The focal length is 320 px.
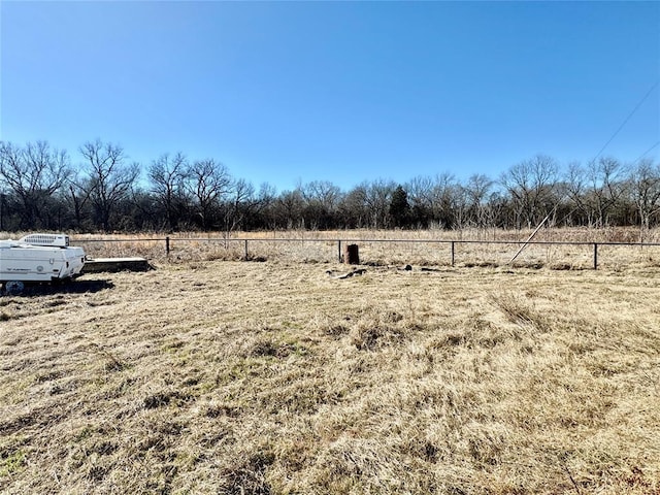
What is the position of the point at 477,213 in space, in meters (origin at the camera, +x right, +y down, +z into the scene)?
(7.34, -1.66, 15.79)

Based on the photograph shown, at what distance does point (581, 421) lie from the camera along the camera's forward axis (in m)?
2.21

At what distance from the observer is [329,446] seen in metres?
2.08

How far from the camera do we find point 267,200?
4888 centimetres

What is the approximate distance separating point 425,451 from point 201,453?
142 centimetres

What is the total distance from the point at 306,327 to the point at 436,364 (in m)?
1.88

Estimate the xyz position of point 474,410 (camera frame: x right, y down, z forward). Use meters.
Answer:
(1.09, 1.23, 2.40)

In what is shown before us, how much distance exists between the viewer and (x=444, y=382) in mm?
2854

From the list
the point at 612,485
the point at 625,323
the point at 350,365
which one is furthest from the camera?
the point at 625,323

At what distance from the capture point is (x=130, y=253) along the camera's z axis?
1303 cm

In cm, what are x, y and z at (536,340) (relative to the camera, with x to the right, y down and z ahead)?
(239, 108, 368)

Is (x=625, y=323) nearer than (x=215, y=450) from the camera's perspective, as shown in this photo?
No

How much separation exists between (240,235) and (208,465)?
20437 mm

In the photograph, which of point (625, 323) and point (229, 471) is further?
point (625, 323)

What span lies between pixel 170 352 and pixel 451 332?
338 centimetres

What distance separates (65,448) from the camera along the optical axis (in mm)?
2076

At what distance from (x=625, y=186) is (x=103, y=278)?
4605cm

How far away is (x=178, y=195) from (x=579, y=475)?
52.7 m

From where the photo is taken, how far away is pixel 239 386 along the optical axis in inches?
113

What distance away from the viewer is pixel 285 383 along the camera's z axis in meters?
2.95

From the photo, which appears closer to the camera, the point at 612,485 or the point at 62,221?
the point at 612,485

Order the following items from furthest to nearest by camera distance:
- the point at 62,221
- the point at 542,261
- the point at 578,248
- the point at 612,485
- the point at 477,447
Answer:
the point at 62,221 > the point at 578,248 > the point at 542,261 > the point at 477,447 > the point at 612,485

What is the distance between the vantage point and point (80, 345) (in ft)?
12.6
